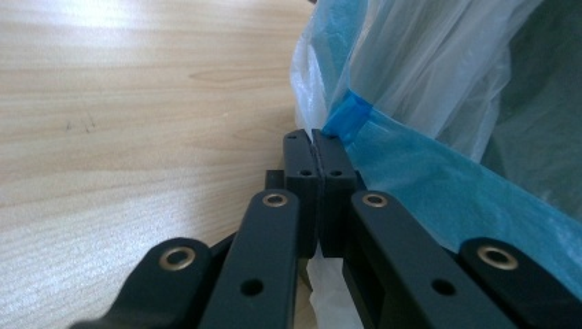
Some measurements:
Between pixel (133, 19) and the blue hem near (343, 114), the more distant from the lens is pixel (133, 19).
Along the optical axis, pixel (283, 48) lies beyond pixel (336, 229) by 20cm.
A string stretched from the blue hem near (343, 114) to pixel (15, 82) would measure 17cm.
